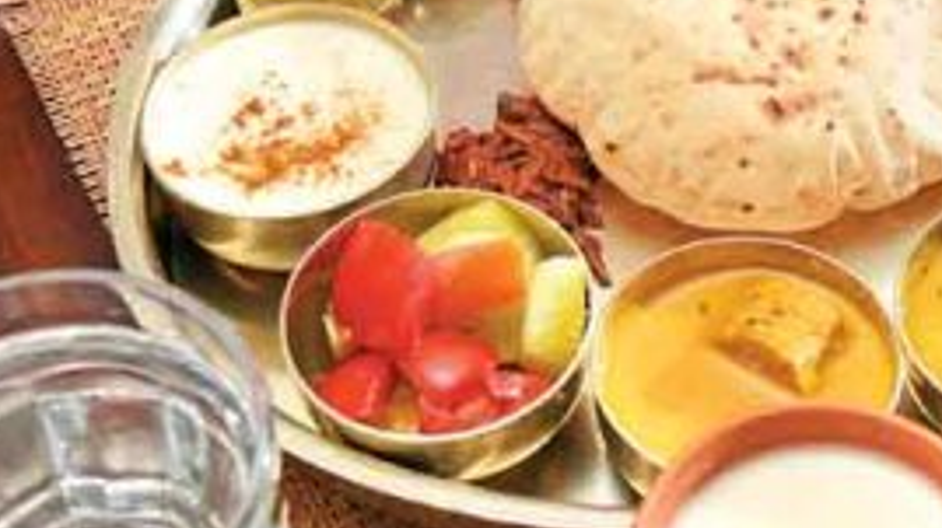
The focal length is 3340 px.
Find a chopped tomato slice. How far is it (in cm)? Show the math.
Pixel: (383, 288)
Endpoints: (376, 222), (390, 354)
Size in the image = √((390 - 376)² + (354 - 222)²) = 133 px
Real size ≈ 3.3 cm
Depth = focal length · real size / size in the image = 3340 · 3.3 / 133 = 82.9 cm
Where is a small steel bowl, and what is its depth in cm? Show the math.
Pixel: (411, 442)
Endpoints: (313, 246), (541, 445)
Size in the image = √((541 - 313)² + (445 - 246)²) = 303 px
Real size ≈ 7.3 cm
Depth = focal length · real size / size in the image = 3340 · 7.3 / 303 = 80.5 cm
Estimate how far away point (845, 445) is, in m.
0.713
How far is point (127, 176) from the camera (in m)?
0.872
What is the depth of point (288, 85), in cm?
89.9
